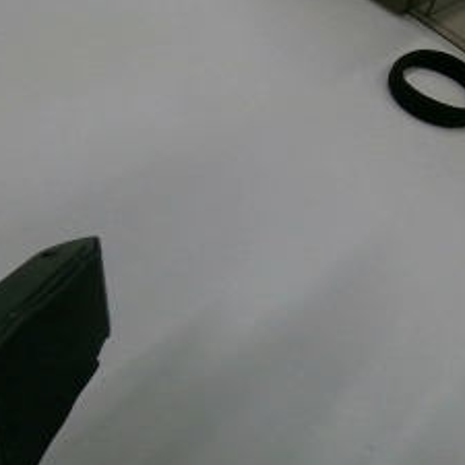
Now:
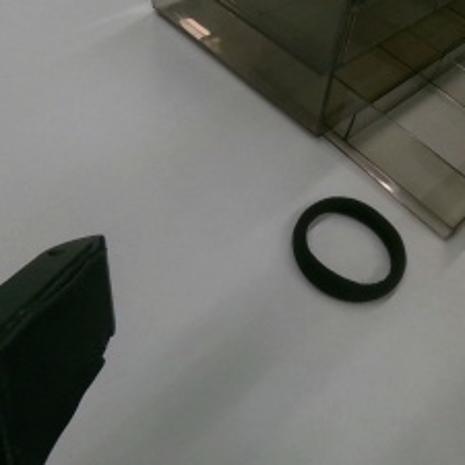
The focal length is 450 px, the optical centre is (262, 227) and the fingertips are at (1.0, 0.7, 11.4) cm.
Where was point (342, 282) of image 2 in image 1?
[437, 106]
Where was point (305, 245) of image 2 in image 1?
[402, 78]
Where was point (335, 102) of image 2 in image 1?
out of view
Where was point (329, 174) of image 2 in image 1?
[413, 43]
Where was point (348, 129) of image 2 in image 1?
[429, 7]
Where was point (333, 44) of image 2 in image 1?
out of view
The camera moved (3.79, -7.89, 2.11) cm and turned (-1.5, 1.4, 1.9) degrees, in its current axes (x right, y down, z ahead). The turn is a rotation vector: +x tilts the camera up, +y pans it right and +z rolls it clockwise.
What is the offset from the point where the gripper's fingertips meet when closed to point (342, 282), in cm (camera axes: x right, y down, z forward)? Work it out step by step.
Match in image 1: (437, 106)
Lens distortion: small
Without the rotation = (437, 106) rotated by (1.5, -1.4, -1.9) degrees = (421, 89)
Disparity in y = 89 - 282 = -193 px
Pixels from centre = 89 - 227 = -138 px
Depth = (focal length * move down - pixels from centre * move ahead) / disparity = (450 * (-7.89) - (-138) * 2.11) / (-193) = (-3550.5 - (-291.18)) / (-193) = -3259.32 / (-193) = 16.9 cm
Right of the camera = (x - centre x) * depth / focal length = (342 - 262) * 16.9 / 450 = 3.0 cm
Down from the camera = (y - centre y) * depth / focal length = (282 - 227) * 16.9 / 450 = 2.1 cm
Offset = (right, down, depth) - fingertips = (3.0, 2.1, 16.9) - (1.0, 0.7, 11.4) = (2.0, 1.4, 5.5) cm
Between the fingers? no
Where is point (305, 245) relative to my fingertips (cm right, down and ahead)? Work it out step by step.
Match in image 1: (402, 78)
Lens distortion: small
Without the rotation = (402, 78) rotated by (1.5, -1.4, -1.9) degrees = (386, 62)
Disparity in y = 62 - 245 = -183 px
Pixels from centre = 62 - 227 = -165 px
Depth = (focal length * move down - pixels from centre * move ahead) / disparity = (450 * (-7.89) - (-165) * 2.11) / (-183) = (-3550.5 - (-348.15)) / (-183) = -3202.35 / (-183) = 17.5 cm
Right of the camera = (x - centre x) * depth / focal length = (305 - 262) * 17.5 / 450 = 1.7 cm
Down from the camera = (y - centre y) * depth / focal length = (245 - 227) * 17.5 / 450 = 0.7 cm
Offset = (right, down, depth) - fingertips = (1.7, 0.7, 17.5) - (1.0, 0.7, 11.4) = (0.7, 0.0, 6.1) cm
Between the fingers? no
